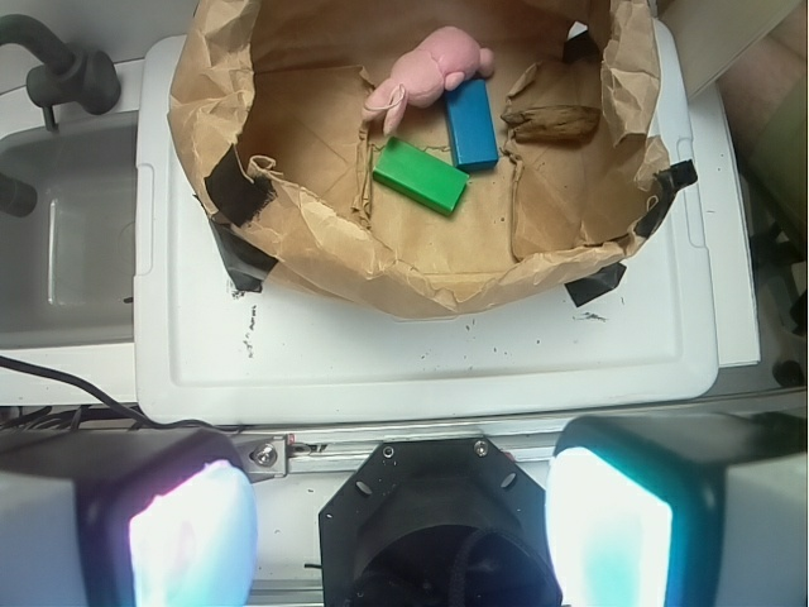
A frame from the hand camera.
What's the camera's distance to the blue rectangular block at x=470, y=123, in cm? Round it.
approximately 28cm
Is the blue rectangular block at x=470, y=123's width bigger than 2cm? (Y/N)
Y
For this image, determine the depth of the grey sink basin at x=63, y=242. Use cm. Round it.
approximately 35cm
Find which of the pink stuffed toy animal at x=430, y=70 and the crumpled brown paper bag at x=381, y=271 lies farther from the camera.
the pink stuffed toy animal
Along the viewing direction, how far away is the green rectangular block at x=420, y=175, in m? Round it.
approximately 0.28m
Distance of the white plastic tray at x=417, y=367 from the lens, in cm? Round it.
approximately 29cm
